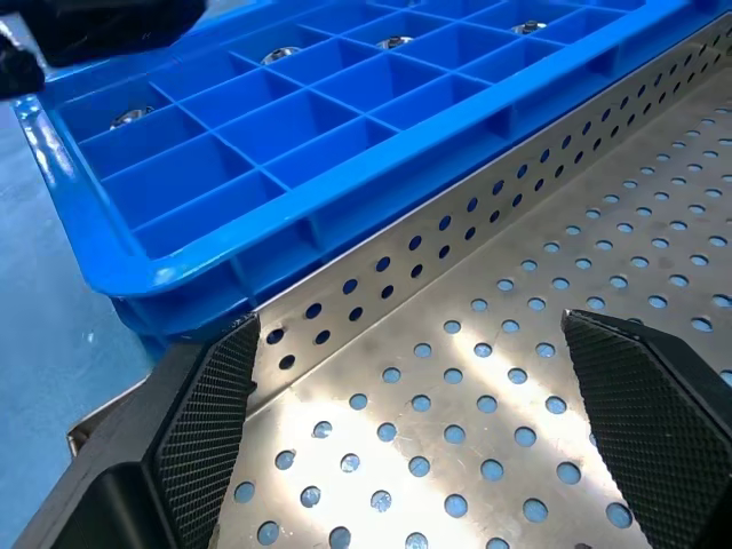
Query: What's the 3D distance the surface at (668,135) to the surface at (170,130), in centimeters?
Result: approx 28.3 cm
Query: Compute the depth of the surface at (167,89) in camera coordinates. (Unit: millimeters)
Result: Close to 295 mm.
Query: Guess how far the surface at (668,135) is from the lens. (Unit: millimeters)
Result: Approximately 255 mm.
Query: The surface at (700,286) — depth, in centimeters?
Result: About 18.7 cm.
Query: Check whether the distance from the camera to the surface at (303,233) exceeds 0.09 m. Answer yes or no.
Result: yes
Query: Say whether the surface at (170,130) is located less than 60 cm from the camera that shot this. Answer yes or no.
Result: yes
